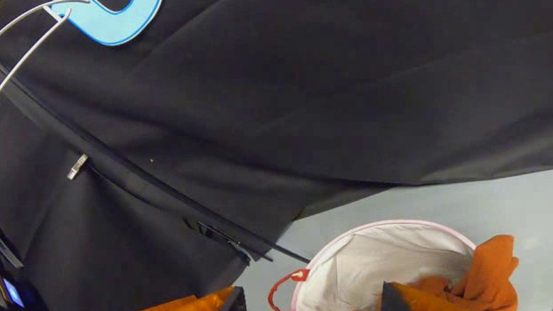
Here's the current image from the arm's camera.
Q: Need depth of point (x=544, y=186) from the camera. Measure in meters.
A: Roughly 0.543 meters.
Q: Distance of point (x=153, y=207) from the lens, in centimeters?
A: Roughly 104.3 centimeters.
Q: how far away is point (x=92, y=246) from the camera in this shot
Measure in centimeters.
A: Roughly 89.1 centimeters.
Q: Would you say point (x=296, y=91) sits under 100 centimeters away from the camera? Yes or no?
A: Yes.
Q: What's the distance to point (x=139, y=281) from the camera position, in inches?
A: Roughly 41.6 inches.
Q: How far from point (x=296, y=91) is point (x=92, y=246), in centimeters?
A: Roughly 98.9 centimeters.
